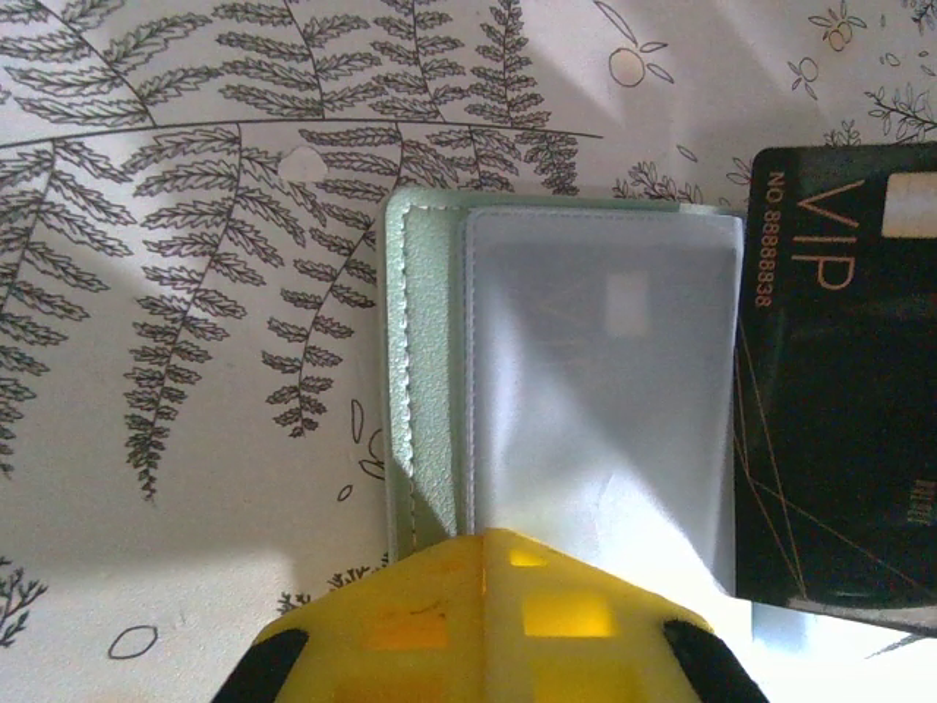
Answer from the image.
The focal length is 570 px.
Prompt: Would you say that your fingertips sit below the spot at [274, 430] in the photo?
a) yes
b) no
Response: a)

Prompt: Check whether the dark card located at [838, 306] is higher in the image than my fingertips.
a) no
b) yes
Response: b)

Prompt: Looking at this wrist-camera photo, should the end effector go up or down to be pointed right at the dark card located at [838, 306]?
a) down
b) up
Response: b)

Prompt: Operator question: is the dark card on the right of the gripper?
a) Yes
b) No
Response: a)

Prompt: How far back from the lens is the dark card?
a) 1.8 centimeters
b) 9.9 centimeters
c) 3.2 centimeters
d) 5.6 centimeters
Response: b)

